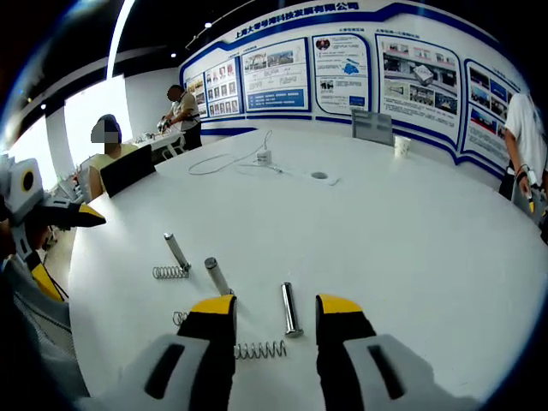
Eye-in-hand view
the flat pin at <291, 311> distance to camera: 14.9 cm
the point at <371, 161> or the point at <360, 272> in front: The point at <360, 272>
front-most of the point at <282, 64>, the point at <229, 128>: The point at <282, 64>
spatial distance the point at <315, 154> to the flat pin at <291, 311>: 52.3 cm
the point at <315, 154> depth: 57.3 cm
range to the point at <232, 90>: 252.5 cm
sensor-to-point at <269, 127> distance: 253.9 cm
